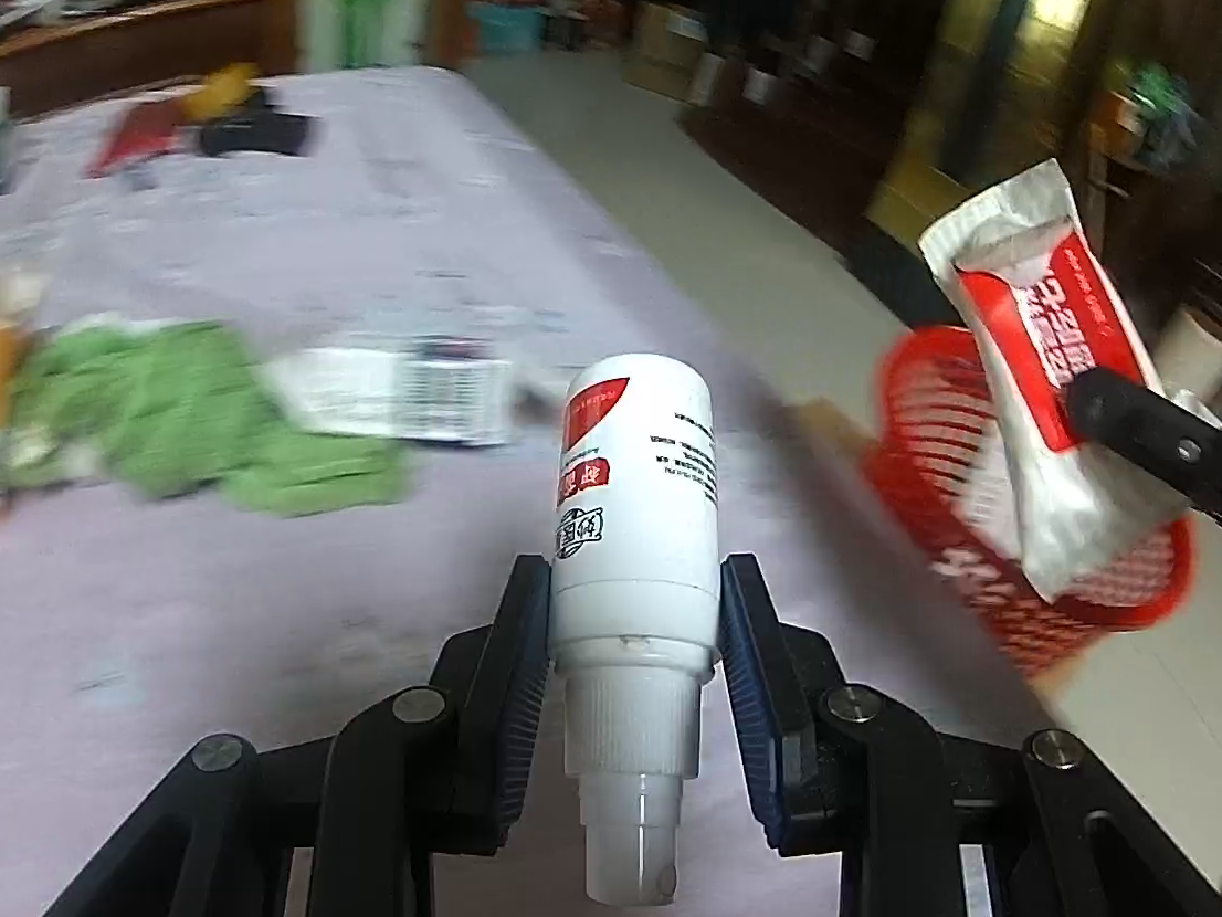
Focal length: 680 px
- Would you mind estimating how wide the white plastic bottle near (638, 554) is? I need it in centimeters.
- 2.6 cm
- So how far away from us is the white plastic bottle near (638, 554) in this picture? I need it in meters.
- 0.107 m
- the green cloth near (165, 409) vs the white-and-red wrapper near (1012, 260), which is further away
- the green cloth
